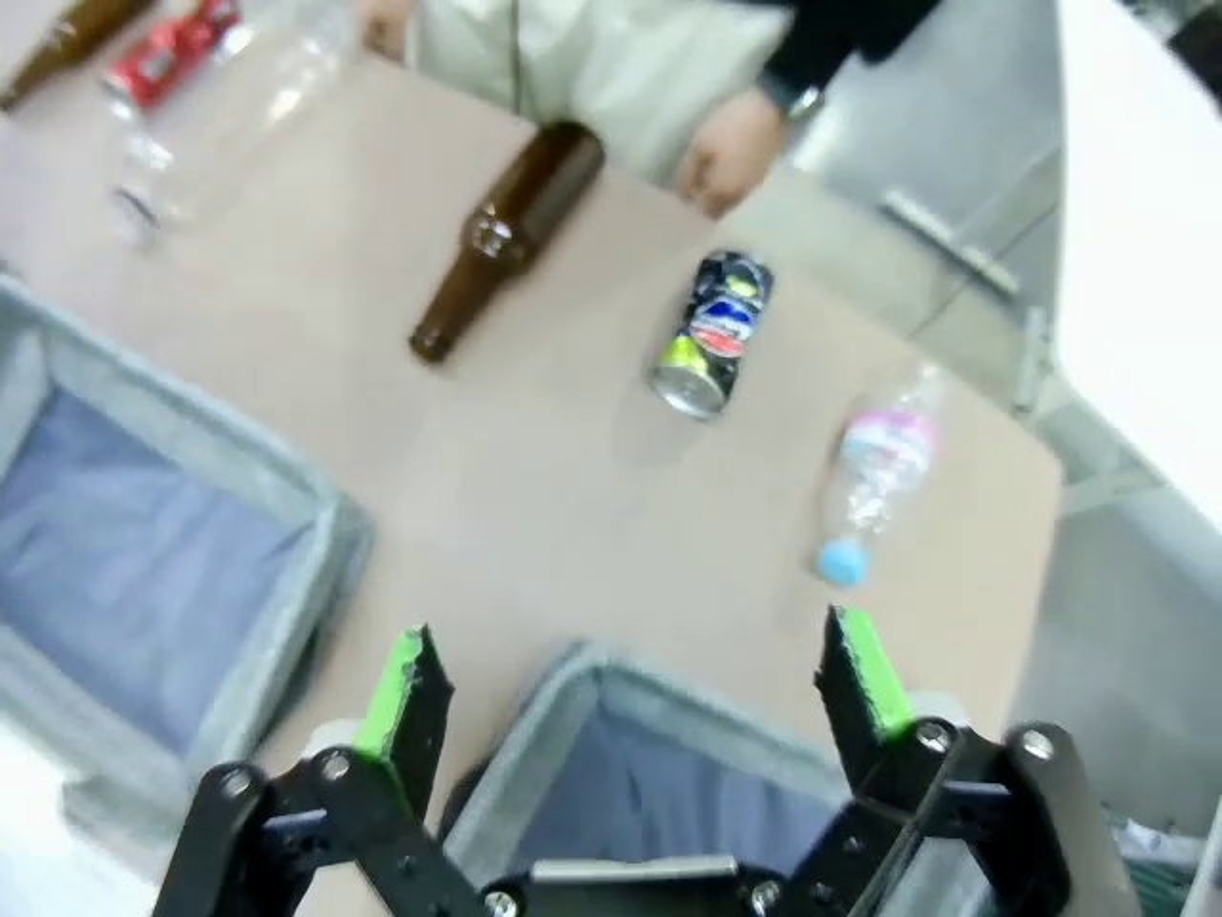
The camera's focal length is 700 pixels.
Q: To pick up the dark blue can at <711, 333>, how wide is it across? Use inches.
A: Around 1.7 in, I'd say.
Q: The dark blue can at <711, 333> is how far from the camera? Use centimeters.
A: The camera is 42.2 cm from the dark blue can at <711, 333>.
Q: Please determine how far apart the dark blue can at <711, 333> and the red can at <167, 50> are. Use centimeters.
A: roughly 47.1 cm
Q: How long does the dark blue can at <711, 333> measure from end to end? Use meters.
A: Best guess, 0.112 m.
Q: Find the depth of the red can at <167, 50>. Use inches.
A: 15.2 in, roughly.
